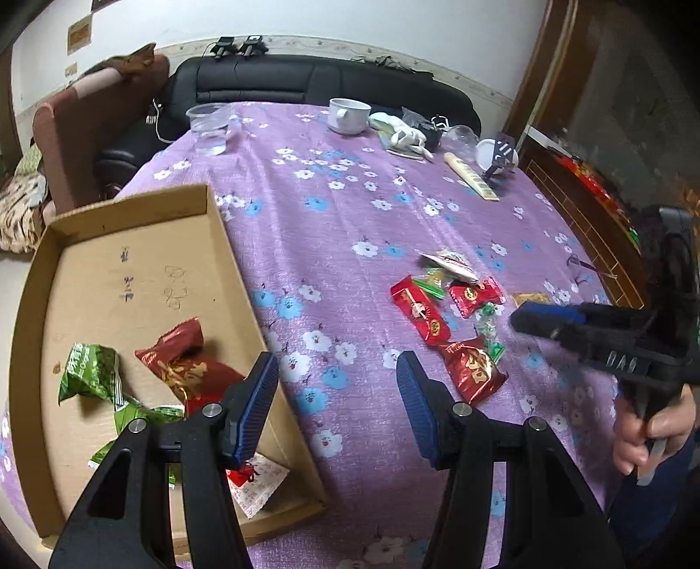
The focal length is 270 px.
depth of point column 445, row 181
A rough figure will do. Answer: 41 centimetres
How far away from the viewer does point column 545, row 293 sit? A rough figure will do. Answer: 29 centimetres
How much distance separates the camera from point column 112, row 304? A rough figure will do. Answer: 16 centimetres
